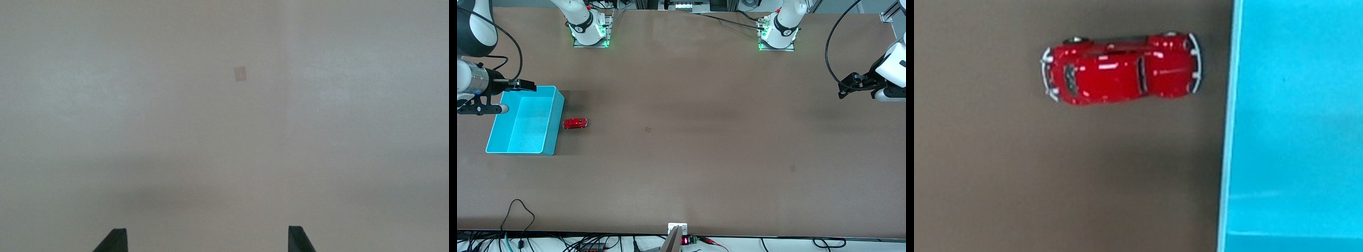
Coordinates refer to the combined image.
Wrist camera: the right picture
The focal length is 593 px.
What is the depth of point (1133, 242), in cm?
51.8
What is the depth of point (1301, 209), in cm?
50.3
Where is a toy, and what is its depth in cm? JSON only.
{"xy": [1122, 70], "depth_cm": 41.5}
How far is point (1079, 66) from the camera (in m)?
0.42
